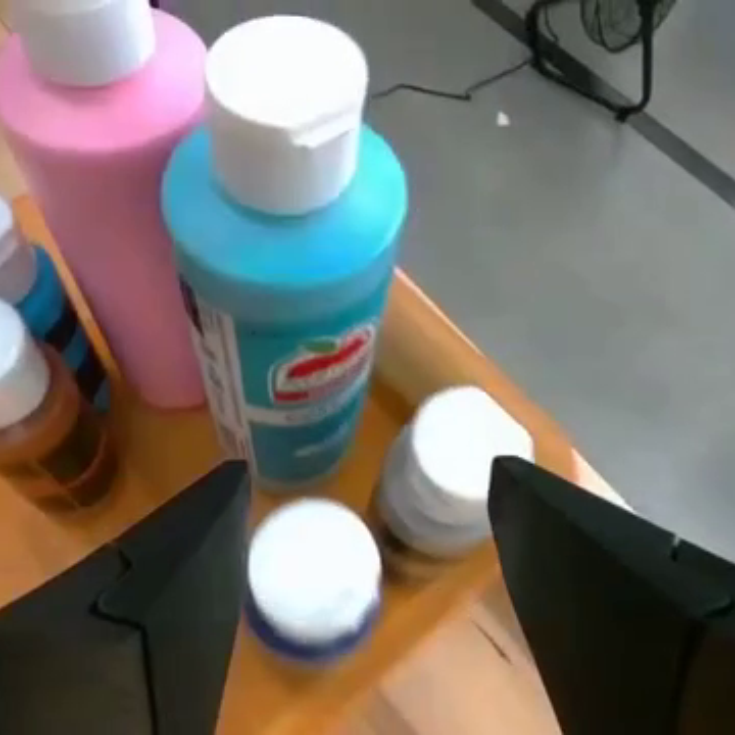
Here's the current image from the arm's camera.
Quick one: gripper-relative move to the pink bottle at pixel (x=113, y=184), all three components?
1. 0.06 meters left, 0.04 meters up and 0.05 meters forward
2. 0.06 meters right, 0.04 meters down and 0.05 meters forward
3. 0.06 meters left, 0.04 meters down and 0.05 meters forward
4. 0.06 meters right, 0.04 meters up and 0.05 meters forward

1

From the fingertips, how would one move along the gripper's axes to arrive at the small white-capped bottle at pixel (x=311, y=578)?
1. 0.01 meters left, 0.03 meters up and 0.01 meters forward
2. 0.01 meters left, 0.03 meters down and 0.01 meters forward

2

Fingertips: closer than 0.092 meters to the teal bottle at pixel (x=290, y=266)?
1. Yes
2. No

1

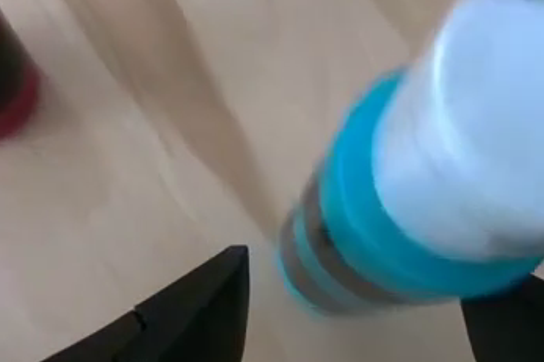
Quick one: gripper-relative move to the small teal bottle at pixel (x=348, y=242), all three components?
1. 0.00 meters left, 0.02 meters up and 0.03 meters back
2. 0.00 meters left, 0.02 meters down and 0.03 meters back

1

